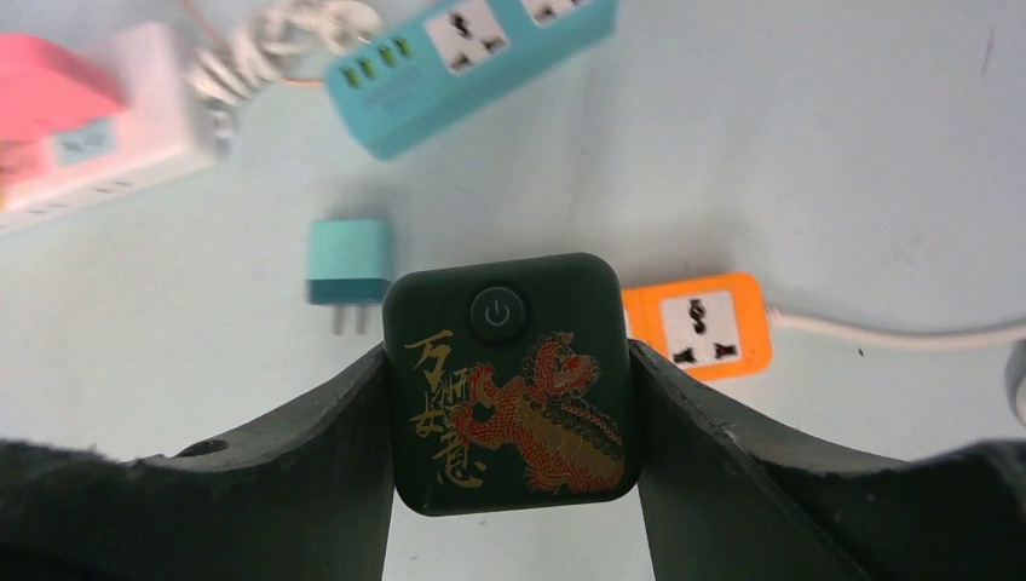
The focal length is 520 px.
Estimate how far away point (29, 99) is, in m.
0.25
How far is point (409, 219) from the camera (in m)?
0.29
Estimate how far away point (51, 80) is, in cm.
24.4
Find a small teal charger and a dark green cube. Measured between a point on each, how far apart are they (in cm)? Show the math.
Small teal charger: pixel (351, 242), depth ≈ 27.0 cm
Dark green cube: pixel (511, 387), depth ≈ 11.3 cm
Difference in the image plane ≈ 9.7 cm
Depth difference = 27.0 - 11.3 = 15.7 cm
Straight-line distance = sqrt(difference in the image plane^2 + depth difference^2) = sqrt(9.7^2 + 15.7^2) = 18.5 cm
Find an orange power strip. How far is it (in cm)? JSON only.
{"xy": [696, 317], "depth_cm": 24.6}
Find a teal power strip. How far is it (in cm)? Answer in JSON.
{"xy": [479, 45], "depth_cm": 26.7}
